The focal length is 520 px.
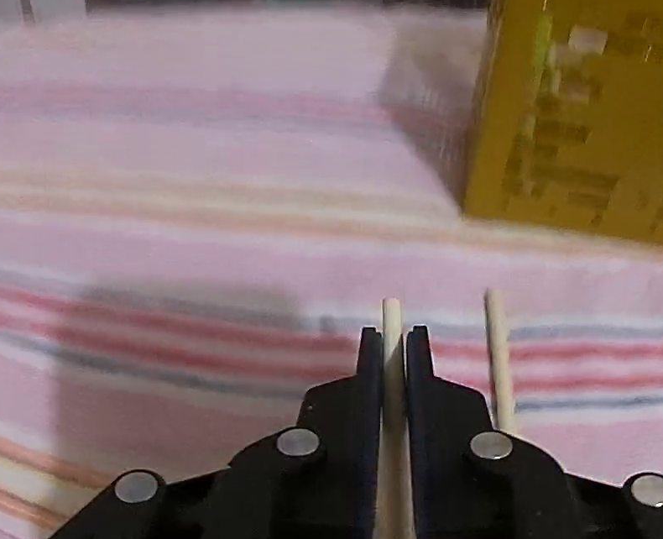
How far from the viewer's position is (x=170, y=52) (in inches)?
12.47

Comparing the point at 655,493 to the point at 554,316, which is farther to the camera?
the point at 554,316

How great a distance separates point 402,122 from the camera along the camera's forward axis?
0.267 meters

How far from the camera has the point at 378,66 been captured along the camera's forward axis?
30.1 centimetres

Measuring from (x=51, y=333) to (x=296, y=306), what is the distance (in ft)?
0.333

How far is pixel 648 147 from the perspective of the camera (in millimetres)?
178

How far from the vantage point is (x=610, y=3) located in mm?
141

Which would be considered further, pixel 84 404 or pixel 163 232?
pixel 163 232

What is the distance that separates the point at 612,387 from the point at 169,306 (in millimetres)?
171

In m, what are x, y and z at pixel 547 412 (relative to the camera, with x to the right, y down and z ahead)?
(0.074, 0.052, 0.166)

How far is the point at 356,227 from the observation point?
222mm

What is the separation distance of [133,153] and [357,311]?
0.482 feet

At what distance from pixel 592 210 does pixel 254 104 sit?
186mm

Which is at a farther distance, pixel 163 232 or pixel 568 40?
pixel 163 232

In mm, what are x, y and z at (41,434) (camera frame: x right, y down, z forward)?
(-106, 62, 161)

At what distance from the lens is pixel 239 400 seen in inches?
6.86

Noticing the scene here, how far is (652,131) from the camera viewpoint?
0.564ft
